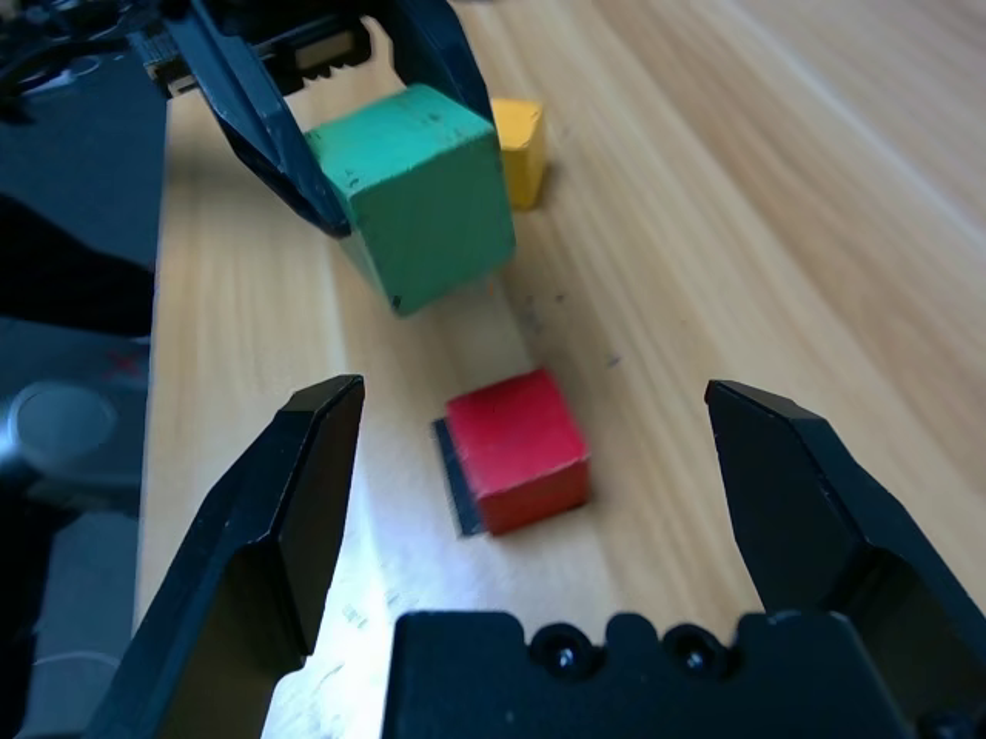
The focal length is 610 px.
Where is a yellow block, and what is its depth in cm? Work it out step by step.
Position in the image: (519, 147)
Edge pixels: (516, 99), (535, 205)
Apparent size = sqrt((535 - 516)^2 + (205 - 99)^2) = 108 px
Real size: about 5.6 cm
Depth = focal length * real size / apparent size = 610 * 5.6 / 108 = 31.6 cm
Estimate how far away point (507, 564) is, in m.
0.22
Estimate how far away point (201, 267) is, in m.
0.33
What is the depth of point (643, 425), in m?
0.25
